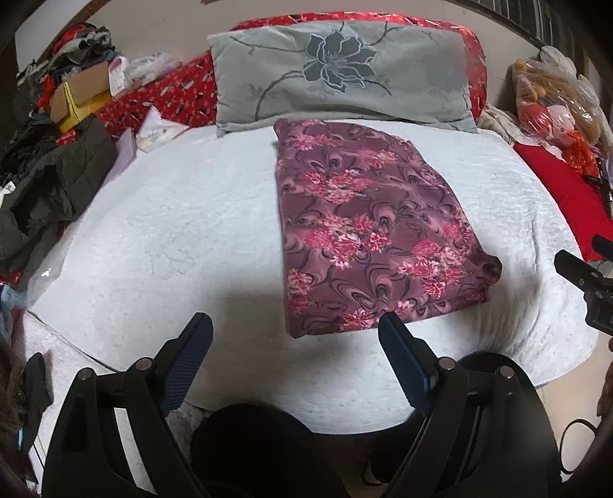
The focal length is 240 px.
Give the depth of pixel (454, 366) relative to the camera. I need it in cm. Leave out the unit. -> 6.2
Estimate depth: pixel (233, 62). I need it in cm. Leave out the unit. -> 37.2
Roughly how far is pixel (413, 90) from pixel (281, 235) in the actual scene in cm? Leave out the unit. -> 44.2
